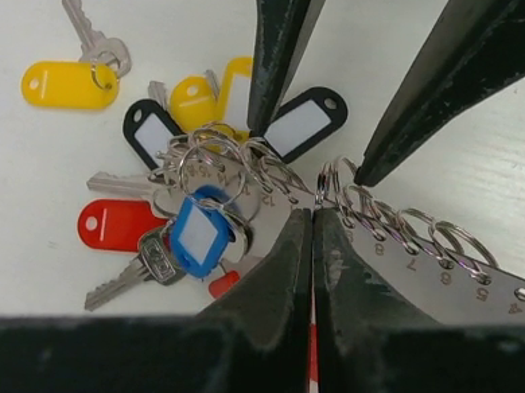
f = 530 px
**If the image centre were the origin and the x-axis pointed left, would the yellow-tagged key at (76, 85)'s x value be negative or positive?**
Positive.

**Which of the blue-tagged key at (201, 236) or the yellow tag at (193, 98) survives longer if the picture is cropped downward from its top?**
The blue-tagged key.

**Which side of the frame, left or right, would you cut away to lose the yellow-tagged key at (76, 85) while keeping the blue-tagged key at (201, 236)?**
Left.

